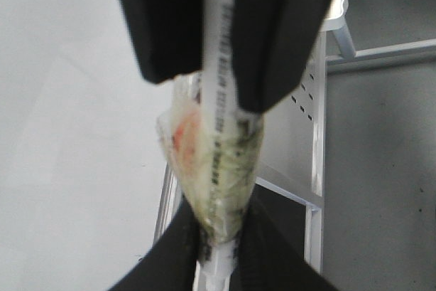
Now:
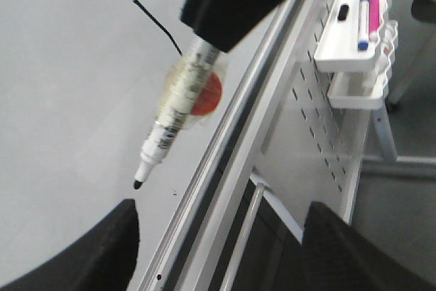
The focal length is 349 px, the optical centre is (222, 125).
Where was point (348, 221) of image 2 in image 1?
[322, 144]
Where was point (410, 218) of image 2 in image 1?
[376, 111]
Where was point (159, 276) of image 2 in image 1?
out of view
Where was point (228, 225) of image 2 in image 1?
hidden
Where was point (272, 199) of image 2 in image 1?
hidden
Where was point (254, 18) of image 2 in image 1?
moved
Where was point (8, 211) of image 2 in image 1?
out of view
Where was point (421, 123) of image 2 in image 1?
[375, 8]
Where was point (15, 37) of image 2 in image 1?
out of view
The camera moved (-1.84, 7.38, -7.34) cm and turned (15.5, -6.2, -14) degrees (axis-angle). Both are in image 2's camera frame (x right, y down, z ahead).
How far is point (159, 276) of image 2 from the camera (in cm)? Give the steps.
Same point in image 1: out of view, so can't triangulate
Estimated depth: about 25.7 cm
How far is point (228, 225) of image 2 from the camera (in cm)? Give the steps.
Same point in image 1: hidden, so can't triangulate
Estimated depth: about 32.4 cm
